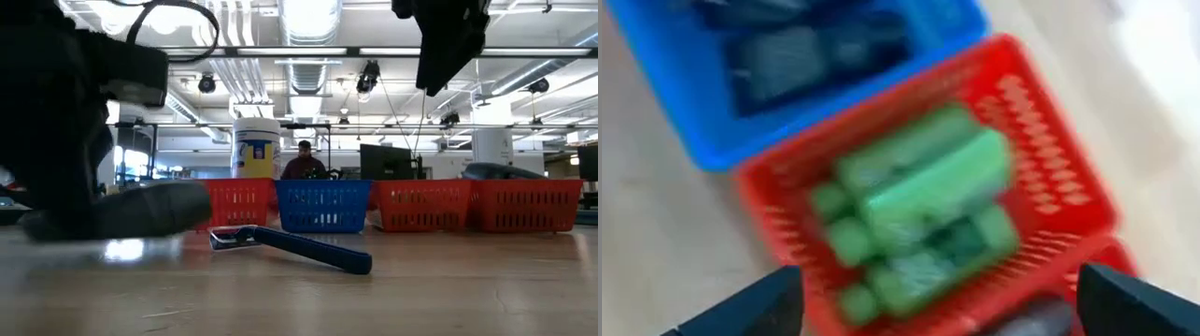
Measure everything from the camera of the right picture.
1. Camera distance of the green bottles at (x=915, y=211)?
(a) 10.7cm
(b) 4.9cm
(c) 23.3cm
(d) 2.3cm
c
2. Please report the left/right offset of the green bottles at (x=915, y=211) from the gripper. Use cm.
Left 0.6cm
